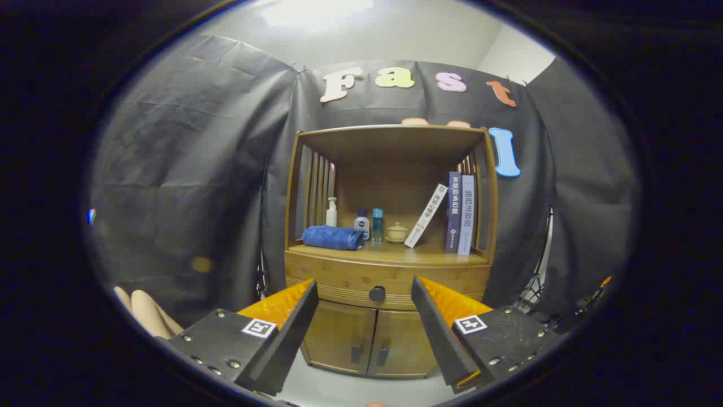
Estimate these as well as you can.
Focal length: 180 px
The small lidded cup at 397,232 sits 65.3 centimetres from the camera.
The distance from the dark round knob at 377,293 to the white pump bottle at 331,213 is 43.5 centimetres.
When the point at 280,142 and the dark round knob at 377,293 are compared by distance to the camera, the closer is the dark round knob at 377,293.
